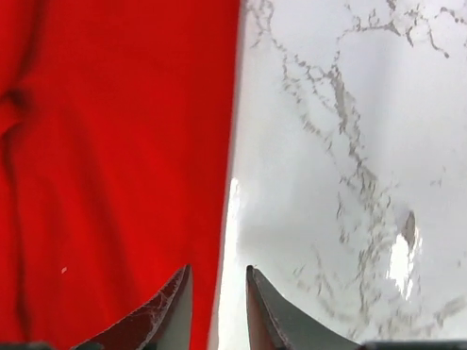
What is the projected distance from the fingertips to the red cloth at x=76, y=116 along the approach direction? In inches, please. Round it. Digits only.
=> 3
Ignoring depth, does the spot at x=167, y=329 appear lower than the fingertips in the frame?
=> yes
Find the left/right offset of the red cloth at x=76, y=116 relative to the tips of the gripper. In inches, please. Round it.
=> 3 to the left
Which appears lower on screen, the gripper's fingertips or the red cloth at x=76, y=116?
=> the gripper's fingertips
